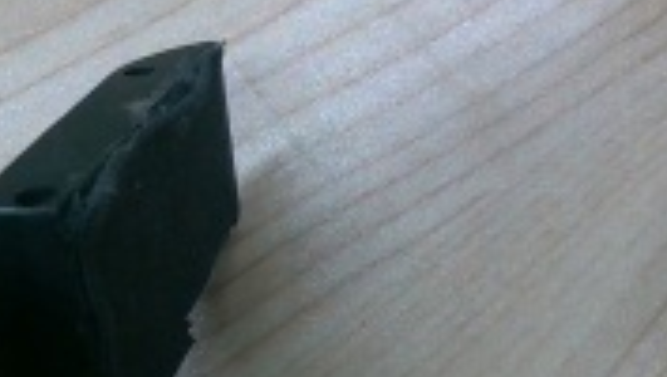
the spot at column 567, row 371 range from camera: 93 mm
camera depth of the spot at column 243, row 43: 115 mm
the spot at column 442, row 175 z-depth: 104 mm
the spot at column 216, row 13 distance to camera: 117 mm
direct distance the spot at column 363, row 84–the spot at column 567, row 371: 45 mm
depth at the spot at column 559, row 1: 110 mm
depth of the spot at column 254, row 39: 114 mm
